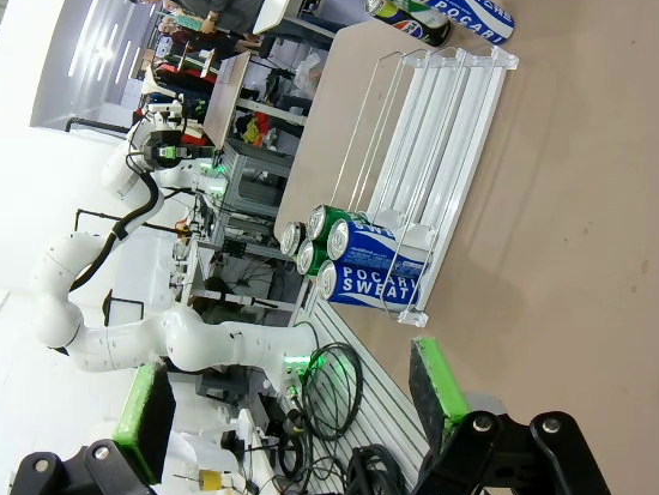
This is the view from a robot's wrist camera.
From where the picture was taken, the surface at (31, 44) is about 342.2 cm away.
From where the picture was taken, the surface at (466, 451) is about 9.0 cm away.
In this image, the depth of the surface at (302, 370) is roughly 110.2 cm.
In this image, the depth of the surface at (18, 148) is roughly 350.5 cm.
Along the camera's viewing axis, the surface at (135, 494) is 7.3 cm out.
